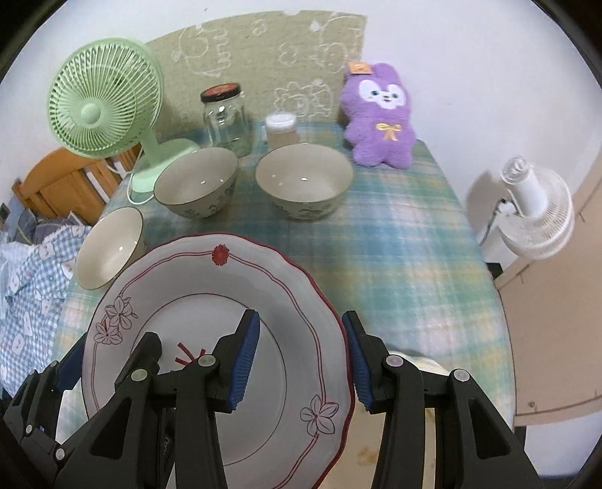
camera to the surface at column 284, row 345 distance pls 4.6in.
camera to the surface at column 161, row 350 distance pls 4.9in.
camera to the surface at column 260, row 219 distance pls 12.7in.
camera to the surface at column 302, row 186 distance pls 12.6in.
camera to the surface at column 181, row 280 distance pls 5.6in.
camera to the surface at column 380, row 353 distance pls 3.2in.
